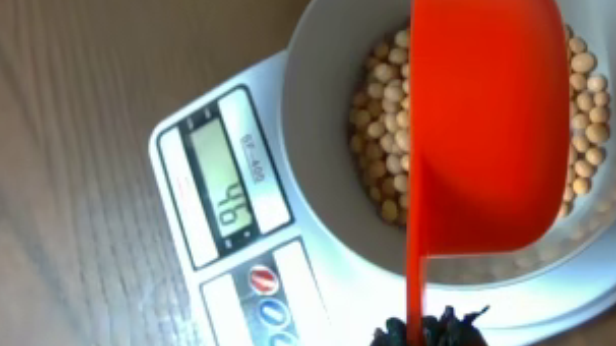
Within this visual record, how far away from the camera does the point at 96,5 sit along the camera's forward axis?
1.210ft

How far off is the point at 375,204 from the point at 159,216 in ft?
0.442

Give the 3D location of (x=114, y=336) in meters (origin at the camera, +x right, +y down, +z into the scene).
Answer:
(-0.089, 0.077, 0.332)

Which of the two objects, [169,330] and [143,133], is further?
[143,133]

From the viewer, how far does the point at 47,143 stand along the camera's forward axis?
36.7 centimetres

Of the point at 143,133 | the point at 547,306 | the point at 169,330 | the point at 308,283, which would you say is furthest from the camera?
the point at 143,133

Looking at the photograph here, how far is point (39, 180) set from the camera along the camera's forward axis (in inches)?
14.38

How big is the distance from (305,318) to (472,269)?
98mm

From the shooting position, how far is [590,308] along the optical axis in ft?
0.740

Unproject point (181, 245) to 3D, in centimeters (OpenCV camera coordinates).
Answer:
(-5.4, 3.2, 30.8)

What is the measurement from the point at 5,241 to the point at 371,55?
0.230 m

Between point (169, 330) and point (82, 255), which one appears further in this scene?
point (82, 255)

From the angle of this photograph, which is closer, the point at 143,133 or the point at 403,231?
the point at 403,231

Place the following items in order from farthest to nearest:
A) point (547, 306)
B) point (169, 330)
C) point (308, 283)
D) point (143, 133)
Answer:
1. point (143, 133)
2. point (169, 330)
3. point (308, 283)
4. point (547, 306)

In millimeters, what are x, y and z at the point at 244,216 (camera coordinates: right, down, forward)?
(-26, 19, 294)

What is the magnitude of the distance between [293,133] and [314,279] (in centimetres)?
7.8

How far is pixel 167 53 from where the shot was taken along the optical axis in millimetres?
346

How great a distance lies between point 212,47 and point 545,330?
20.6cm

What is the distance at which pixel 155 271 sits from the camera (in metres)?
0.328

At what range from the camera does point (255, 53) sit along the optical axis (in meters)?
0.325

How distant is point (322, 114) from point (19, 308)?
0.212 m

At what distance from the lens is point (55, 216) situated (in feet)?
1.172

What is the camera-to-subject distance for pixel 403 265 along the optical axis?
0.666 feet
